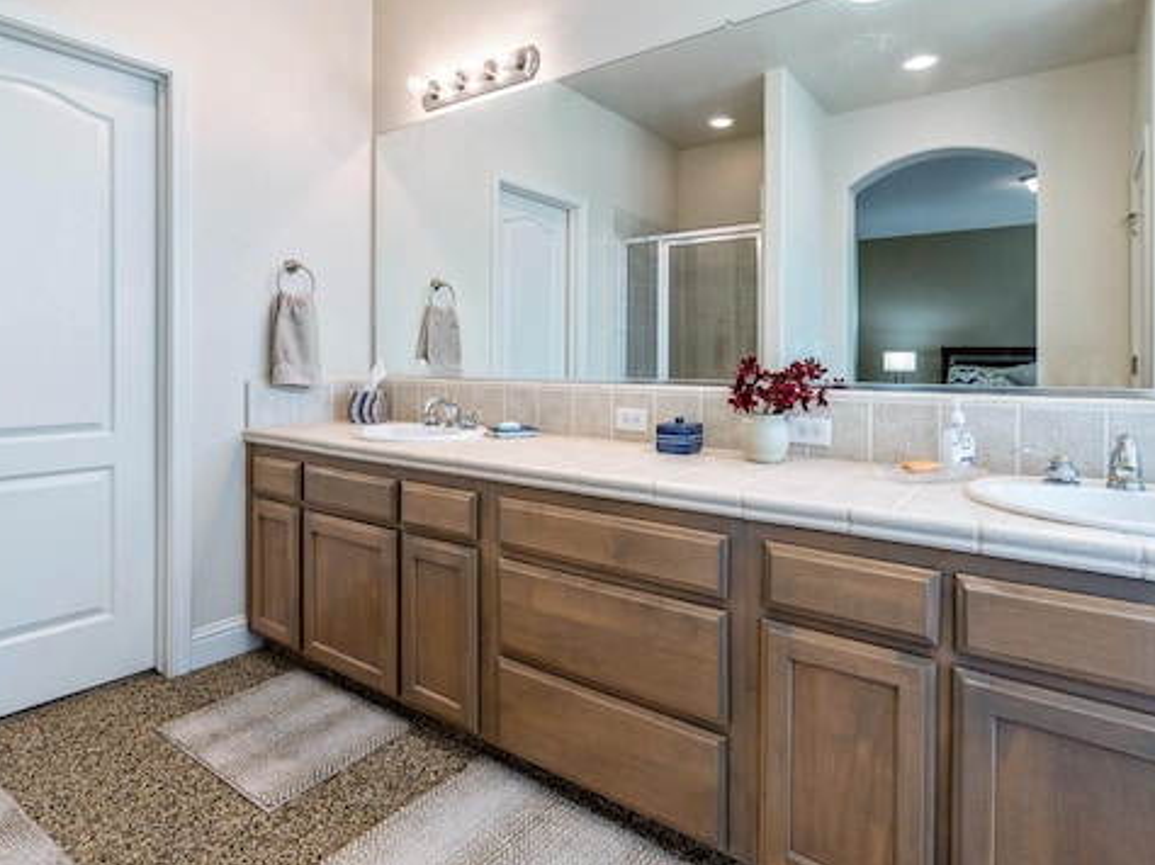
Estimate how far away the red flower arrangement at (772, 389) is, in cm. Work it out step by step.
Endpoints: (730, 385), (830, 388)
True size ≈ 25.3 cm
Apparent size = √((830 - 730)² + (388 - 385)²) = 100 px
Focal length ≈ 690 px
Distance = focal length · true size / apparent size = 690 · 25.3 / 100 = 174.6 cm
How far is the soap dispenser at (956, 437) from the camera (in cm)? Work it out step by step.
Endpoints: (958, 403), (958, 472)
True size ≈ 15.5 cm
Apparent size = 472 - 403 = 69 px
Distance = focal length · true size / apparent size = 690 · 15.5 / 69 = 155.0 cm
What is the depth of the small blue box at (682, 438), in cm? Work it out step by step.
Endpoints: (655, 436), (702, 436)
True size ≈ 13.3 cm
Apparent size = 702 - 655 = 47 px
Distance = focal length · true size / apparent size = 690 · 13.3 / 47 = 195.3 cm
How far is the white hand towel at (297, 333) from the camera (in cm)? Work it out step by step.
Endpoints: (294, 292), (294, 388)
True size ≈ 35.7 cm
Apparent size = 388 - 292 = 96 px
Distance = focal length · true size / apparent size = 690 · 35.7 / 96 = 256.6 cm
